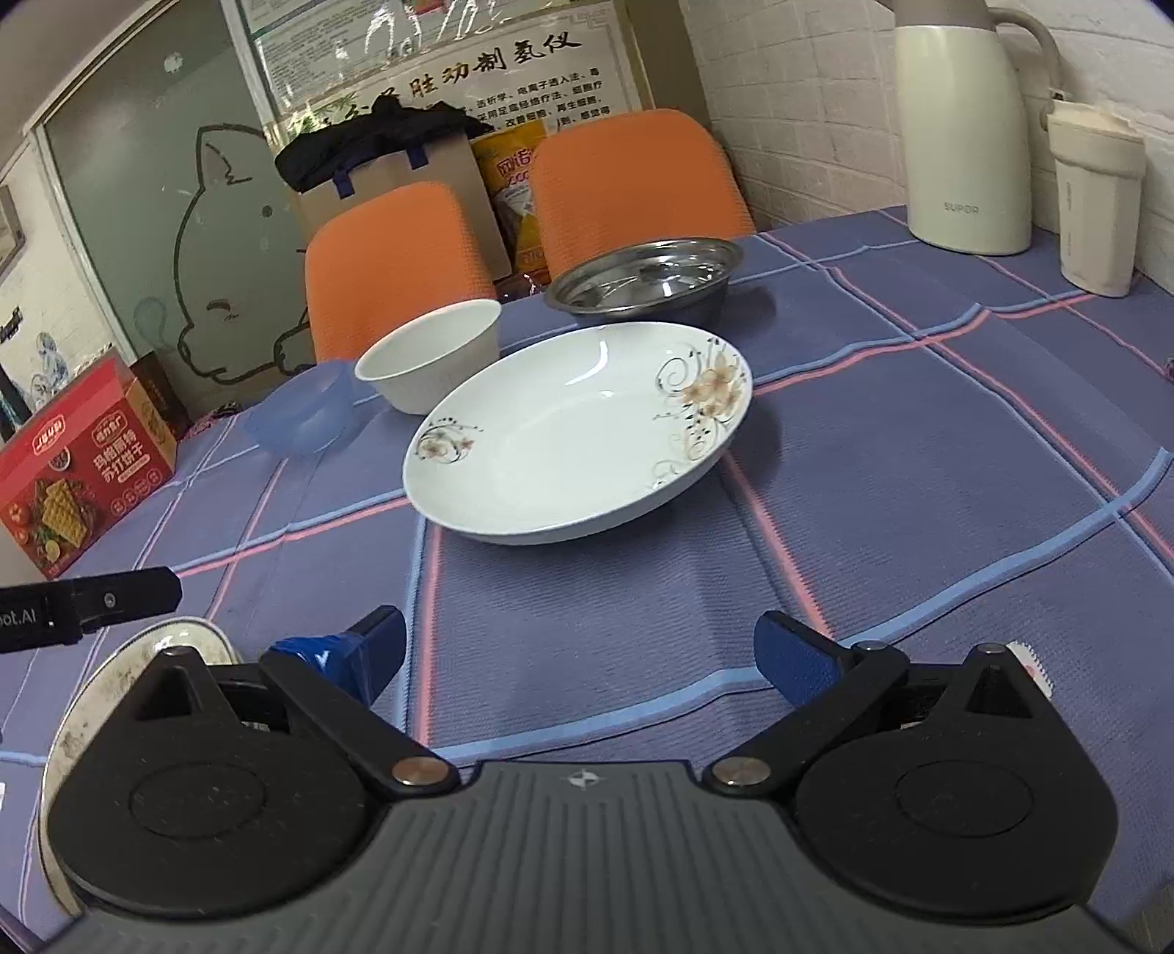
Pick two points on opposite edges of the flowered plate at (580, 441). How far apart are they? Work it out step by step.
Real span ≈ 17.0 cm
Opposite edges: (407, 495), (751, 372)
Apparent span = √((751 − 407)² + (495 − 372)²) = 365 px
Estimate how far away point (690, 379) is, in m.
0.29
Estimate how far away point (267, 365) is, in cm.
144.4
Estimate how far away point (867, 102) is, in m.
0.54
